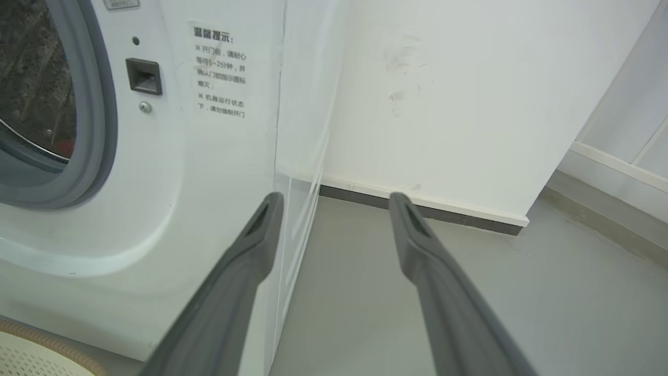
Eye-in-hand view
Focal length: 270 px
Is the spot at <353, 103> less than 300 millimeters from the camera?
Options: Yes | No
No
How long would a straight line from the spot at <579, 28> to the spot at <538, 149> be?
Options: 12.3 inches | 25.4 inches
12.3 inches
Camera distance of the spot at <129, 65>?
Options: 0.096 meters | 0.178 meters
0.178 meters
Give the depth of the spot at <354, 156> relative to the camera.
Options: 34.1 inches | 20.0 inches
34.1 inches
